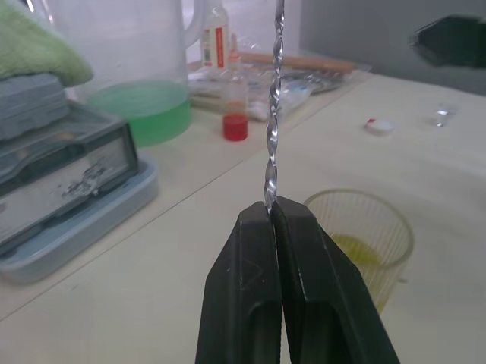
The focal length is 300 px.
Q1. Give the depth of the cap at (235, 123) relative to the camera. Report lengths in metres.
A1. 0.429 m.

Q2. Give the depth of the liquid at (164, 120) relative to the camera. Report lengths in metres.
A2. 0.427 m.

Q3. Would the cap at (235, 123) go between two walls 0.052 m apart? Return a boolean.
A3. True

